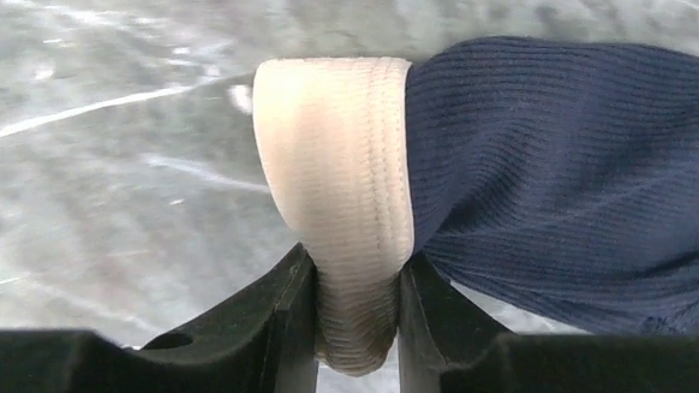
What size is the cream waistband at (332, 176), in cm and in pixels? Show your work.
Physical size ≈ 7.6 cm
Opposite edges: (330, 57), (337, 370)
Size in pixels = √((337 - 330)² + (370 - 57)²) = 313 px
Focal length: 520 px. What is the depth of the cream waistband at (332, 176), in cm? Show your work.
Distance from the camera = focal length · physical size / size in pixels = 520 · 7.6 / 313 = 12.6 cm
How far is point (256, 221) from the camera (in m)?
0.153
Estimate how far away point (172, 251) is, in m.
0.156
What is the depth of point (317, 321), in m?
0.124
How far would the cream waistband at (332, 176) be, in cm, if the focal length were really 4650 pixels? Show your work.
Distance from the camera = focal length · physical size / size in pixels = 4650 · 7.6 / 313 = 112.9 cm
